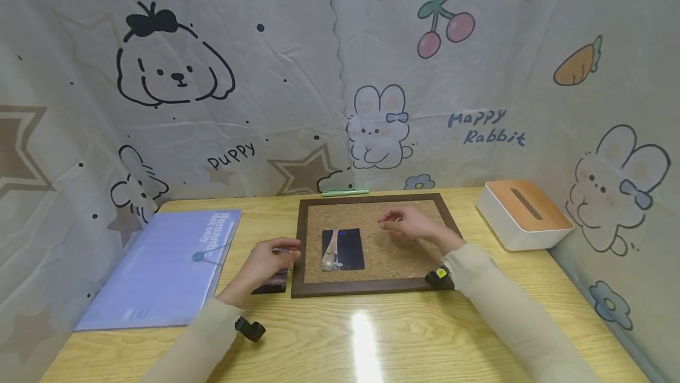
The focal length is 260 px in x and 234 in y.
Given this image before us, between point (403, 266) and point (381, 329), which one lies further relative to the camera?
point (403, 266)

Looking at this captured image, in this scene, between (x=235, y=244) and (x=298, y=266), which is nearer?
(x=298, y=266)

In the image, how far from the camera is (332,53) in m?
0.517

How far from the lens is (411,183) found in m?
0.773

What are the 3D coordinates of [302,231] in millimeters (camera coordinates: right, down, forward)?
(-96, 109, 657)

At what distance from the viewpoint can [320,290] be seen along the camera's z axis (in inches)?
21.31

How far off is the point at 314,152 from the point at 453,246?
1.340ft

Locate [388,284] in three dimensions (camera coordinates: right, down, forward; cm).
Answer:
(10.0, 21.4, 54.5)

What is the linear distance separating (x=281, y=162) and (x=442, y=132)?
1.380 ft

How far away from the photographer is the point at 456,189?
0.786m

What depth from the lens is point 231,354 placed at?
458 millimetres

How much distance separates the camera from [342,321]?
499 millimetres

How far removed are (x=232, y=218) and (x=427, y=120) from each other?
1.884 ft

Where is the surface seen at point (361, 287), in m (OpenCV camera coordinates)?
(0.044, 0.219, 0.542)

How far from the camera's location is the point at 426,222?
0.495m

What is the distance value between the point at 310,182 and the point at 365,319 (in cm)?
41.5

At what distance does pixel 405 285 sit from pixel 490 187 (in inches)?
13.57

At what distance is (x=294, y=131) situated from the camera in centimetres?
62.9

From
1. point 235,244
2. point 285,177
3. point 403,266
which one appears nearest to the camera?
point 403,266

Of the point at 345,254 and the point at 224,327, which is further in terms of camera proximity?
the point at 345,254

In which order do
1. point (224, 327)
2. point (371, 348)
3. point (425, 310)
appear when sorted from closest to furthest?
point (224, 327), point (371, 348), point (425, 310)

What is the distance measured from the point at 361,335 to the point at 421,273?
0.610 ft

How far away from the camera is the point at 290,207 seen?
28.84 inches
